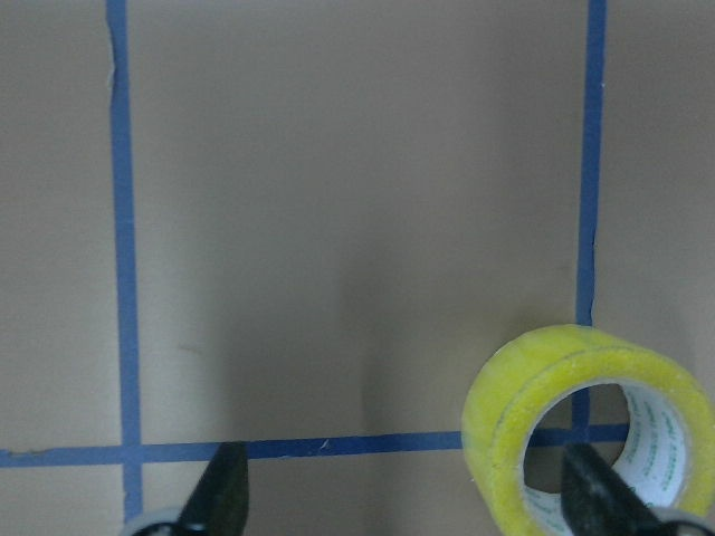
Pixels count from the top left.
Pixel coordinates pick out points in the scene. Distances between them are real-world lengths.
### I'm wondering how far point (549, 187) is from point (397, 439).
13.8 cm

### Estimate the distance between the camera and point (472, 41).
21.9 cm

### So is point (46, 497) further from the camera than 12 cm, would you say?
yes

